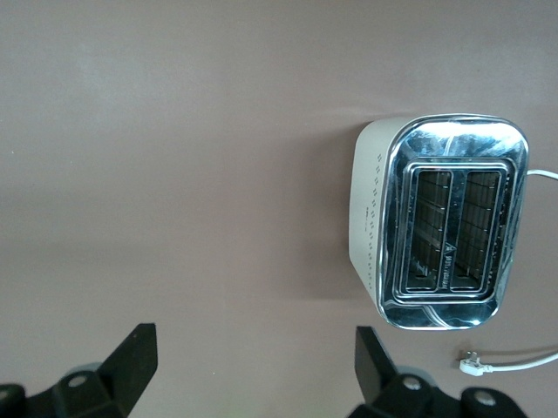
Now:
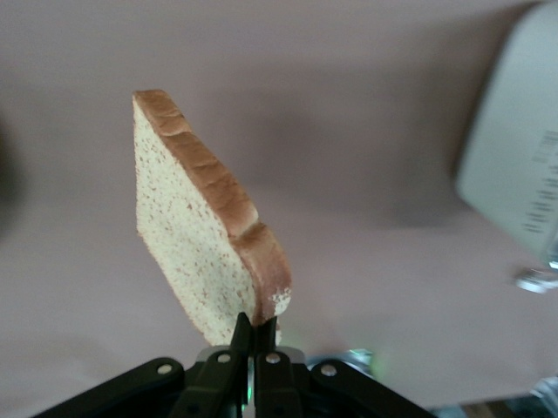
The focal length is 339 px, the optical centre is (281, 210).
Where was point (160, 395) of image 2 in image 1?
on the gripper
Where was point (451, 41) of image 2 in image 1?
[315, 149]
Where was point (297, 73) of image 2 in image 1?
[204, 175]
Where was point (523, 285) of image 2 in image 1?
[465, 367]
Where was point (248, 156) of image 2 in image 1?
[175, 234]
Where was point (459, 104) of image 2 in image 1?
[337, 193]
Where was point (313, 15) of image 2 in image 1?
[210, 138]
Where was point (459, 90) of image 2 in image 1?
[334, 182]
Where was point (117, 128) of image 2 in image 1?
[84, 214]
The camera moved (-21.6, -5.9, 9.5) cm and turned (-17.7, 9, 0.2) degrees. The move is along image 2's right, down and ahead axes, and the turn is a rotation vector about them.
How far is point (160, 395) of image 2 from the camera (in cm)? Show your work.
Same point in image 1: it moves with the camera, so can't triangulate
Depth ≈ 10.2 cm
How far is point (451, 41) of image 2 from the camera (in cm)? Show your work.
Same point in image 1: (315, 149)
Lens distortion: small
With the camera's turn undone = (315, 149) rotated by (17.7, -9, -0.2) degrees = (262, 31)
Disparity in x = 262 − 451 = -189 px
Pixels from centre = 262 − 281 = -19 px
Depth = (focal length × move right − pixels from centre × move ahead) / disparity = (339 × (-21.6) − (-19) × 9.5) / (-189) = (-7322.4 − (-180.5)) / (-189) = -7141.9 / (-189) = 37.8 cm
